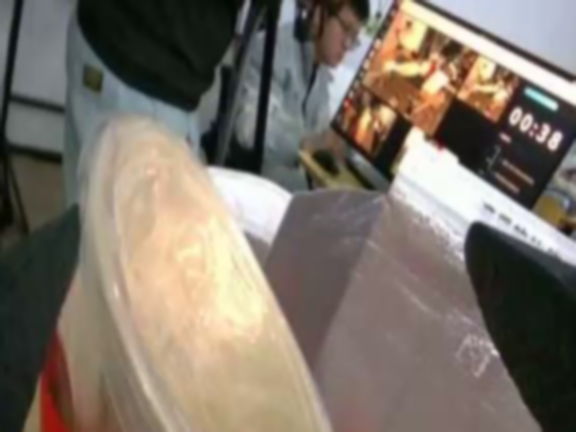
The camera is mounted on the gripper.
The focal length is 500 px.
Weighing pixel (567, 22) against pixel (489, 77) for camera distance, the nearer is pixel (489, 77).
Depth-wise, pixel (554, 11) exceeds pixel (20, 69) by 155 cm.
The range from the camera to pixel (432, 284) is 40 cm.
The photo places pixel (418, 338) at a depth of 41 cm.
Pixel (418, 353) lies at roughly 41 cm from the camera.
